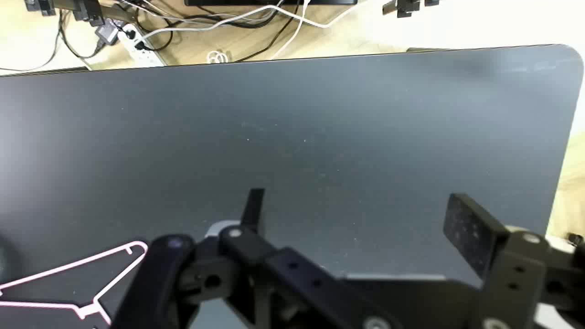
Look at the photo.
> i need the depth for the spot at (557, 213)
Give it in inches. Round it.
Its depth is about 58 inches.
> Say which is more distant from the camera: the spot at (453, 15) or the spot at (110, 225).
The spot at (453, 15), I'd say.
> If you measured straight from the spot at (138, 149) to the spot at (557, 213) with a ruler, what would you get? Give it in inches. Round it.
It comes to 66 inches.
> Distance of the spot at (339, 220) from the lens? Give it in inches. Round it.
Roughly 26 inches from the viewpoint.
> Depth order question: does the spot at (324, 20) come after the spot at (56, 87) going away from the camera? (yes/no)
Yes.
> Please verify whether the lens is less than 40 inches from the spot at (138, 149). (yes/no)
Yes.
